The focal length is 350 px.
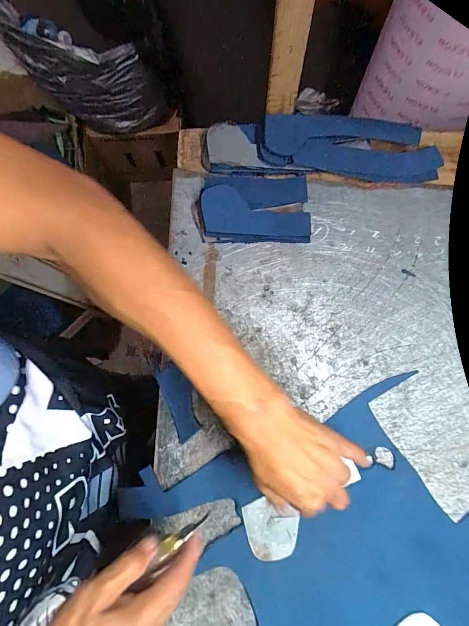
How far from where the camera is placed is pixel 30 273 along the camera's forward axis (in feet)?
2.981

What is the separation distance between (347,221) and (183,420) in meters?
0.328

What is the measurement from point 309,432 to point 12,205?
10.98 inches

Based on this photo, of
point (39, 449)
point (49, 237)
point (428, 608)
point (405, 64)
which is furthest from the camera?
point (405, 64)

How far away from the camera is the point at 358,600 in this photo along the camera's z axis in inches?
14.49

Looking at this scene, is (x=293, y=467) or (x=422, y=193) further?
(x=422, y=193)

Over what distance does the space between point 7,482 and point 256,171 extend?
428 mm

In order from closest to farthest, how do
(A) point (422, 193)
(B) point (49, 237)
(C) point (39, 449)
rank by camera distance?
(B) point (49, 237)
(C) point (39, 449)
(A) point (422, 193)

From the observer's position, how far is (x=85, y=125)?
1.211 meters

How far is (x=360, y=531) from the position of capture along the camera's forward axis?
1.258 ft

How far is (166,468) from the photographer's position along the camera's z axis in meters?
0.386

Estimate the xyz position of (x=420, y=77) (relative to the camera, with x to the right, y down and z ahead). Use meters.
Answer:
(0.366, -0.463, 0.681)

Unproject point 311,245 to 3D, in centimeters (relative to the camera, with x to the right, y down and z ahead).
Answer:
(10.1, -8.8, 45.4)

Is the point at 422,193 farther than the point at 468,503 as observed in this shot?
Yes

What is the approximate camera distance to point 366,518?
0.386 meters

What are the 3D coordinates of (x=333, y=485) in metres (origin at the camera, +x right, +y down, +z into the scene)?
(0.089, 0.154, 0.310)

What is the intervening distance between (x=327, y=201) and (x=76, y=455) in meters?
0.420

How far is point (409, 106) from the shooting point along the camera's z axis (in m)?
0.740

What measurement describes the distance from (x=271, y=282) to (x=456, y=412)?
0.885ft

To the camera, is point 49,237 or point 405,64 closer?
point 49,237

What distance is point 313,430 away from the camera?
310 millimetres

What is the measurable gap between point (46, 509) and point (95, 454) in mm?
131

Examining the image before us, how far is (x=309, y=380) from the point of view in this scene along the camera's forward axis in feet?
1.369
